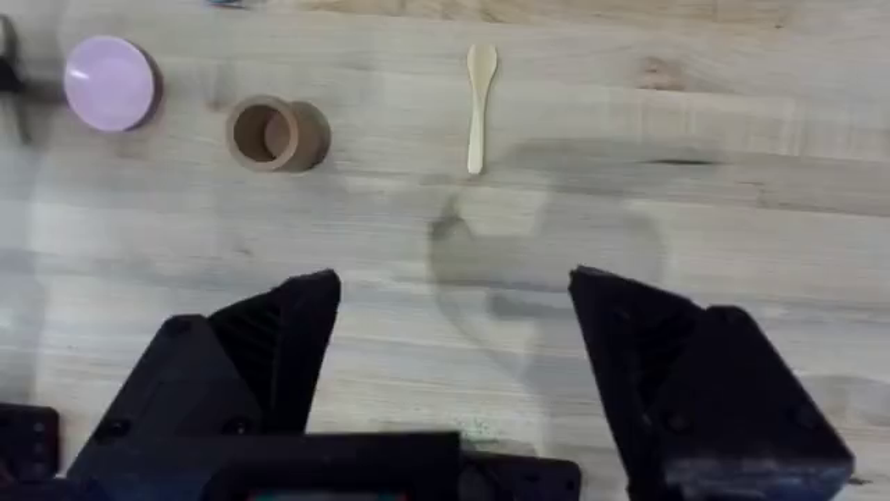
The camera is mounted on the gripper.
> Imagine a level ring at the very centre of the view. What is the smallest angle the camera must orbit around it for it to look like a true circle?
approx. 9°
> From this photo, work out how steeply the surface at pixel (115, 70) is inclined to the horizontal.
approx. 7°
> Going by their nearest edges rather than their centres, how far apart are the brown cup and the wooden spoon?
approx. 11.8 centimeters
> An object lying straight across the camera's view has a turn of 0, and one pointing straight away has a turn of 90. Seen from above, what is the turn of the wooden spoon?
approx. 90°
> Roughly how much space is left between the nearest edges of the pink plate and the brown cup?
approx. 9.4 centimeters
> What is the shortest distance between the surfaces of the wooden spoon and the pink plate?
approx. 26.9 centimeters
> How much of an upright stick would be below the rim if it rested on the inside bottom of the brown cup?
approx. 5.7 centimeters
